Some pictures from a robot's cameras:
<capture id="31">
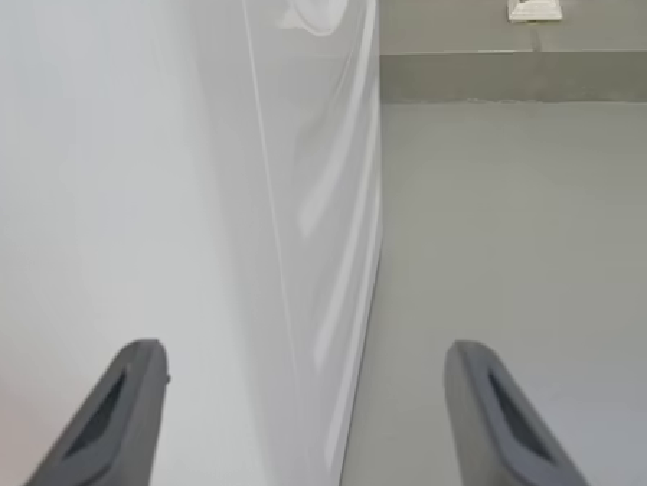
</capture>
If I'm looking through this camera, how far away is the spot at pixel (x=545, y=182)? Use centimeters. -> ~84.9cm.
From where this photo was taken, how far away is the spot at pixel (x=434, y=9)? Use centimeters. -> ~105.0cm.
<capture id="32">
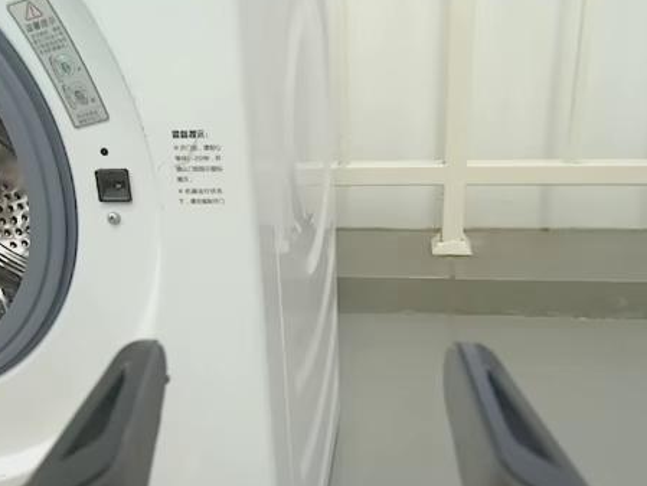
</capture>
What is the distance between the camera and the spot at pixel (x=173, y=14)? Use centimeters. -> ~38.9cm.
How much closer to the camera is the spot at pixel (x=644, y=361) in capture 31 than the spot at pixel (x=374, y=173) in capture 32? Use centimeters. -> 63.7cm.
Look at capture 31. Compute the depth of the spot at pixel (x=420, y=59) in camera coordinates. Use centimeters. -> ~96.9cm.
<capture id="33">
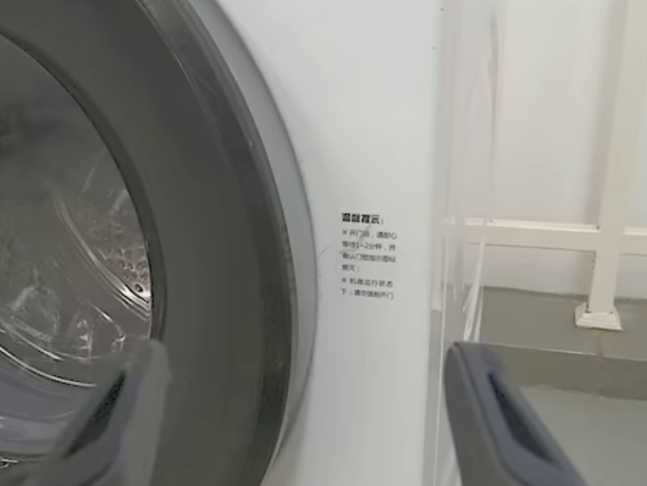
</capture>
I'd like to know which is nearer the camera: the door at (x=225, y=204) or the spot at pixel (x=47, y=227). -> The door at (x=225, y=204).
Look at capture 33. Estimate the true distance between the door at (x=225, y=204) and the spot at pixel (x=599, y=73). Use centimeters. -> ~98.7cm.
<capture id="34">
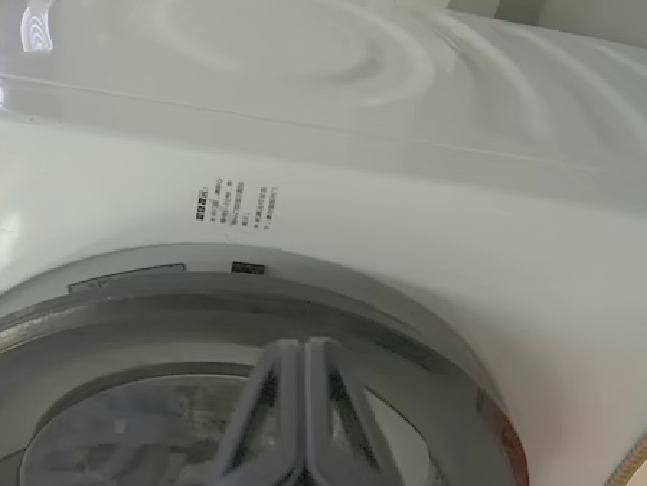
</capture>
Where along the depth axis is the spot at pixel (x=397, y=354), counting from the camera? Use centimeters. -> ~42.4cm.
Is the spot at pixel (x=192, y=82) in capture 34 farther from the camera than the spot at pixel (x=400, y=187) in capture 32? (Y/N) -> N.
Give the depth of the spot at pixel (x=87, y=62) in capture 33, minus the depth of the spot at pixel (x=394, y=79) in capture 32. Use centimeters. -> -93.2cm.
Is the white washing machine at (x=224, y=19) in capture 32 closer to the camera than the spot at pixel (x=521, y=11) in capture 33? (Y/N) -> Y.
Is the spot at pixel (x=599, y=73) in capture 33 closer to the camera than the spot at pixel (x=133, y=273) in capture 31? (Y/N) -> N.
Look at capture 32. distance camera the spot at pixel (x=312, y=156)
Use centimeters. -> ~64.3cm.
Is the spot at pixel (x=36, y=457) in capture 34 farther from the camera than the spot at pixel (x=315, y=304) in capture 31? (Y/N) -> Y.
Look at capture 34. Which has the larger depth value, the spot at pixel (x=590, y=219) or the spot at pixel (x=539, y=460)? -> The spot at pixel (x=539, y=460).
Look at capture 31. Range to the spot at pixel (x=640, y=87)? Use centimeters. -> ~96.5cm.
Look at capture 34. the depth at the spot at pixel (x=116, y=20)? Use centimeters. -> ~53.9cm.
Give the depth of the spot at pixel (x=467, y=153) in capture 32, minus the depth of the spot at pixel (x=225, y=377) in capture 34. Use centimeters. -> 77.0cm.
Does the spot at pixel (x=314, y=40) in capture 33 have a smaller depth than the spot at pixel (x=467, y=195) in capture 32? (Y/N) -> Y.
